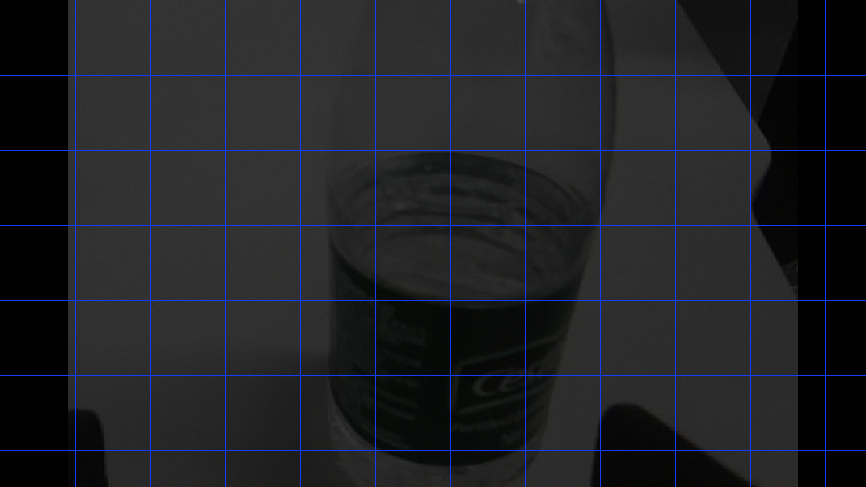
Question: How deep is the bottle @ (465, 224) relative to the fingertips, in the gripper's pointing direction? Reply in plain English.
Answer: 3.9 cm forward.

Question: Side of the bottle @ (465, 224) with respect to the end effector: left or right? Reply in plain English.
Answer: My answer: right.

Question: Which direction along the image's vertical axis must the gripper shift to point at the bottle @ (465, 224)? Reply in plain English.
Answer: Up, as the camera sees it.

